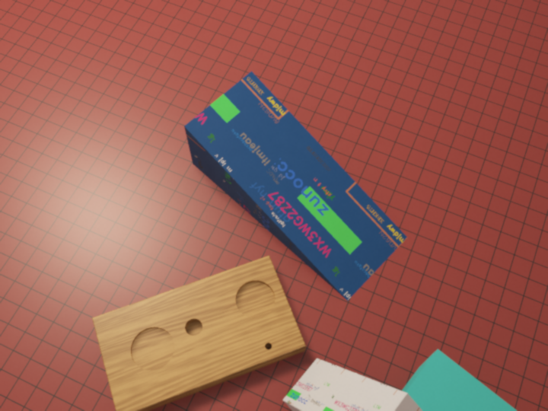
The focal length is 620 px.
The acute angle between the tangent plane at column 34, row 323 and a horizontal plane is 0°.
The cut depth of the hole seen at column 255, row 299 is 0.4 centimeters.
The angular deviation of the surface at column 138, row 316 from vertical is 90°.
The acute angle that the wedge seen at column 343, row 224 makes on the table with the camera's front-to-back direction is 46°.
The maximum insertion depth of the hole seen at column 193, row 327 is 0.9 centimeters.
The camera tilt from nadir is 26°.
